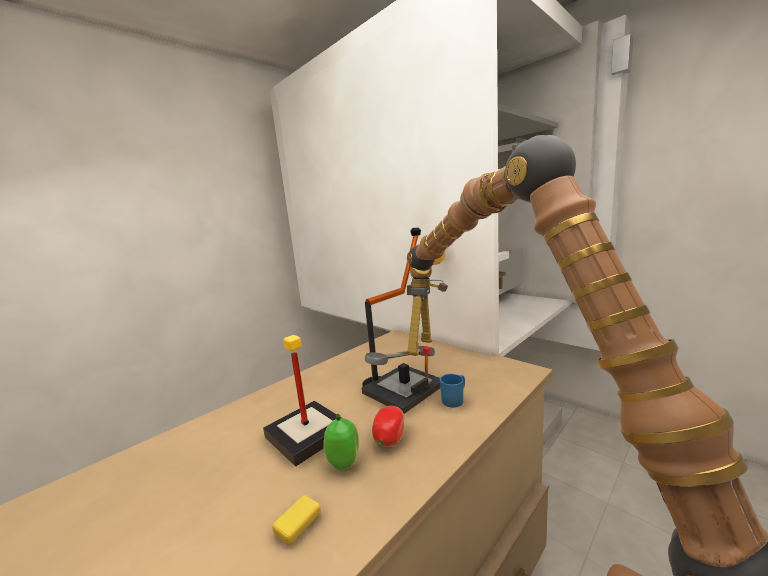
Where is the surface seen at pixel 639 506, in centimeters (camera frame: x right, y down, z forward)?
(122.8, 105.0, 159.2)

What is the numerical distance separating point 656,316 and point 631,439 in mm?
1883

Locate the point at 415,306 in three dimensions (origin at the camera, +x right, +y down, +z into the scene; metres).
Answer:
(0.109, 0.064, 1.145)

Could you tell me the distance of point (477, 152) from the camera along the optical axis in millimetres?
1229

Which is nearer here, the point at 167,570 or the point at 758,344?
the point at 167,570

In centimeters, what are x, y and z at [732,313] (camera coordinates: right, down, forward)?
(180.5, 13.2, 171.5)

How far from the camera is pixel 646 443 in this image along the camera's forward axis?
1.597ft

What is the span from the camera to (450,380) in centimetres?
109.8

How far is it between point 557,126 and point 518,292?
1004 millimetres

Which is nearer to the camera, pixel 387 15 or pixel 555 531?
pixel 387 15

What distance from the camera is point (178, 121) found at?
200.1cm

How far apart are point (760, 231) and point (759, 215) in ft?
0.251

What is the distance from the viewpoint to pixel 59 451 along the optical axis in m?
1.781

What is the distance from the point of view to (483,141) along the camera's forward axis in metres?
1.204

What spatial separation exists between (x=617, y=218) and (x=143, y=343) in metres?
2.937

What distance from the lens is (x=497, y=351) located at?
1.384m

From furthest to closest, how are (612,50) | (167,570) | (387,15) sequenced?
(612,50), (387,15), (167,570)

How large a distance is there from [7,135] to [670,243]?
337.7 centimetres

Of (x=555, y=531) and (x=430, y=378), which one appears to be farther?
(x=555, y=531)

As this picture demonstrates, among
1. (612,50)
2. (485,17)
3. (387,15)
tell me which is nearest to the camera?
(485,17)

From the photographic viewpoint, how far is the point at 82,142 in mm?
1718

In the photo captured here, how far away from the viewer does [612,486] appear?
67.39 inches

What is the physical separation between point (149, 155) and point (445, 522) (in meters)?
2.306
